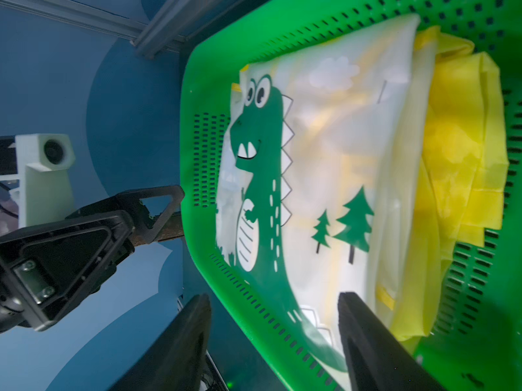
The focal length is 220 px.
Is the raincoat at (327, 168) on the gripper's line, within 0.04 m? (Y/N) N
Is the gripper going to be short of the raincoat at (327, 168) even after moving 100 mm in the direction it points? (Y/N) N
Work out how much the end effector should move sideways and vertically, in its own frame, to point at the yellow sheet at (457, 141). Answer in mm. right by 116 mm, up by 52 mm
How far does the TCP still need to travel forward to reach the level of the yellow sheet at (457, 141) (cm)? 7.1 cm
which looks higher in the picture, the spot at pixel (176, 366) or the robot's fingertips the robot's fingertips
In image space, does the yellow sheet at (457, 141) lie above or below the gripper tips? above
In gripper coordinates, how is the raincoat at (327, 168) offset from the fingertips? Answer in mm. right by 40 mm, up by 34 mm, forward by 76 mm
